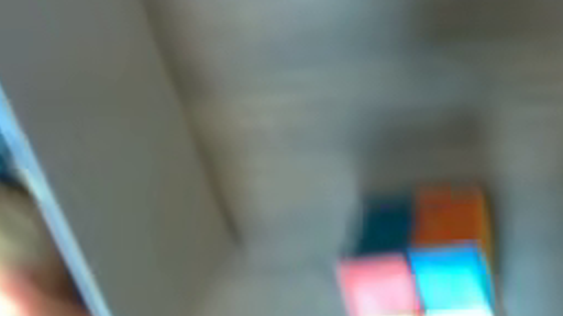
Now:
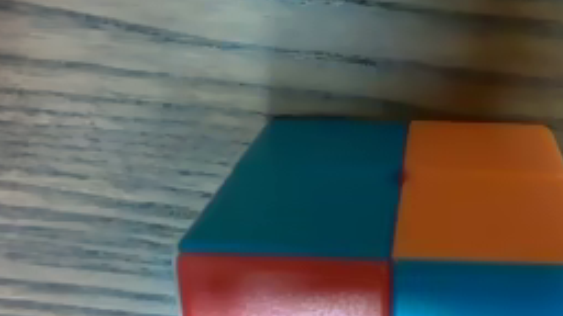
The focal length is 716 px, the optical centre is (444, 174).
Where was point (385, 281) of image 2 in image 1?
[406, 258]
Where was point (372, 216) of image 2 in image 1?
[401, 236]
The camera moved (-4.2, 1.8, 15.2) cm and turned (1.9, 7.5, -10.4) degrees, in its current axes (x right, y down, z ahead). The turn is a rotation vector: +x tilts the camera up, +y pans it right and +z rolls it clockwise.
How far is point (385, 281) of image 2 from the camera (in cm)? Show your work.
Same point in image 1: (406, 258)
Lens distortion: small
Without the rotation = (406, 258) rotated by (-1.9, -7.5, 10.4) degrees = (294, 267)
Disparity in x = 294 - 385 = -91 px
Pixels from centre = 294 - 444 = -150 px
Depth = (focal length * move right - pixels from centre * move ahead) / disparity = (716 * (-4.2) - (-150) * 15.2) / (-91) = (-3007.2 - (-2280)) / (-91) = -727.2 / (-91) = 8.0 cm
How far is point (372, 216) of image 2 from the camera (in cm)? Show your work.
Same point in image 1: (401, 236)
Lens distortion: small
Without the rotation = (401, 236) rotated by (-1.9, -7.5, 10.4) degrees = (293, 244)
Disparity in x = 293 - 372 = -79 px
Pixels from centre = 293 - 444 = -151 px
Depth = (focal length * move right - pixels from centre * move ahead) / disparity = (716 * (-4.2) - (-151) * 15.2) / (-79) = (-3007.2 - (-2295.2)) / (-79) = -712 / (-79) = 9.0 cm
